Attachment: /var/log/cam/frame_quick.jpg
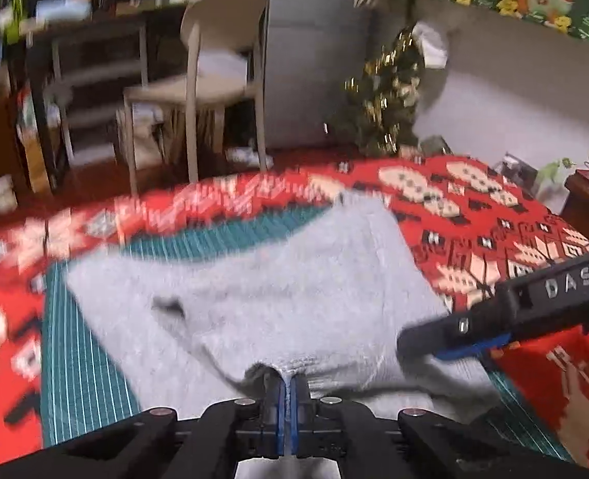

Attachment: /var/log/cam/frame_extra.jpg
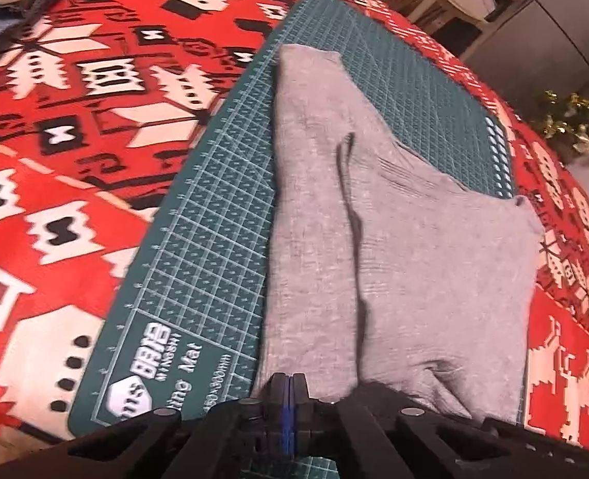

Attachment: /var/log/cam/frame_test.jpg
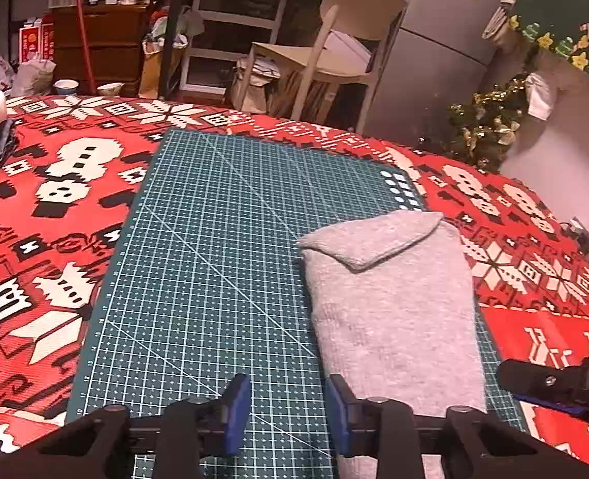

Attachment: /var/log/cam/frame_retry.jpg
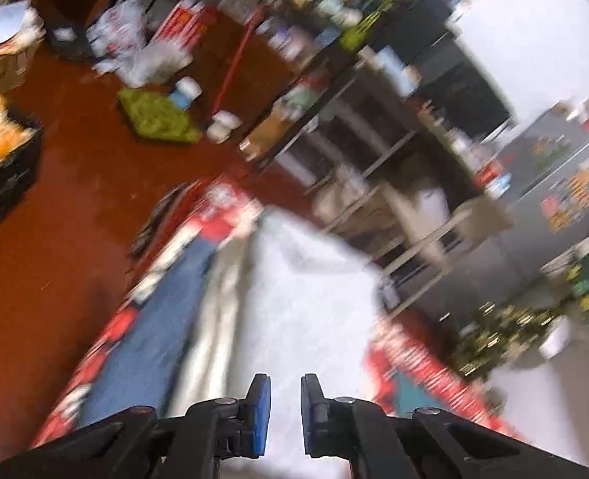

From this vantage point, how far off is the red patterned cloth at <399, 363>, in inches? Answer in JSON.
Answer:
{"result_in": 20.8}
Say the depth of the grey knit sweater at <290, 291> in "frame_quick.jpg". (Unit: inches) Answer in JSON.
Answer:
{"result_in": 10.5}
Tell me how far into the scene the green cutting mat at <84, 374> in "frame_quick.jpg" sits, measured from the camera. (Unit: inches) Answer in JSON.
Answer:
{"result_in": 8.2}
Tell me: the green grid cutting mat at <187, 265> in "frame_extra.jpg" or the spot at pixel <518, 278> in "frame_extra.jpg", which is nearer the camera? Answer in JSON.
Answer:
{"result": "green grid cutting mat at <187, 265> in \"frame_extra.jpg\""}
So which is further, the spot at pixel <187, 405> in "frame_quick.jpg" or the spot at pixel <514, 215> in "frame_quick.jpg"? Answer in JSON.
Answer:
{"result": "spot at pixel <514, 215> in \"frame_quick.jpg\""}
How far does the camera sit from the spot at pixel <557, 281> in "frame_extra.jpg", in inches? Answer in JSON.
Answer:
{"result_in": 14.1}
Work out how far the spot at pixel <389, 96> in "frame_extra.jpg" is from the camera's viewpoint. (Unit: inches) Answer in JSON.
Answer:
{"result_in": 12.6}
